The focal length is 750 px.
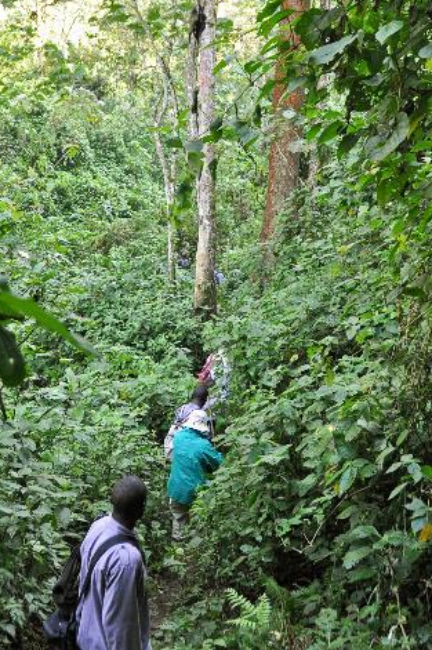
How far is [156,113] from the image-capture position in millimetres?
15377

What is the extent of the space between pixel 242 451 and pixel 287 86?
144 inches

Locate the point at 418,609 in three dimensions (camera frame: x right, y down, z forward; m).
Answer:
(1.04, 1.45, 3.93)

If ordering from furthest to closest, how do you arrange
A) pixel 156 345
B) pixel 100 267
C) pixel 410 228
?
pixel 100 267 > pixel 156 345 > pixel 410 228

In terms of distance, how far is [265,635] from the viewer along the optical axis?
175 inches

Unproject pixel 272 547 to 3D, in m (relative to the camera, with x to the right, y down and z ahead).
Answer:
(0.39, 1.53, 5.27)

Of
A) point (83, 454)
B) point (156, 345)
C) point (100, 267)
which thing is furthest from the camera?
point (100, 267)

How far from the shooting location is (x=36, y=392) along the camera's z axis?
6.08m

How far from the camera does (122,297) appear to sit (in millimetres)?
13152

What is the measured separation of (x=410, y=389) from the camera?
3.95 metres

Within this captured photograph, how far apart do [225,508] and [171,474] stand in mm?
1041

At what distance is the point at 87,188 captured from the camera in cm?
1974

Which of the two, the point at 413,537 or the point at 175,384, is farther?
the point at 175,384

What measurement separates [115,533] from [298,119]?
7.37ft

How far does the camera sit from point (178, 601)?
600 cm

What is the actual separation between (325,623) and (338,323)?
9.64 feet

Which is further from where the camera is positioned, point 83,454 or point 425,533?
point 83,454

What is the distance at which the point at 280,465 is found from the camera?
5474mm

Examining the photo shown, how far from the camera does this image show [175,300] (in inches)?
500

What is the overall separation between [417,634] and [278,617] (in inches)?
38.4

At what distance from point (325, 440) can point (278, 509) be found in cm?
119

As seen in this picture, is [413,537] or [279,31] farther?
[413,537]

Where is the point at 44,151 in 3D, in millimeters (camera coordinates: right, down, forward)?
(-4452, -4521, 19155)
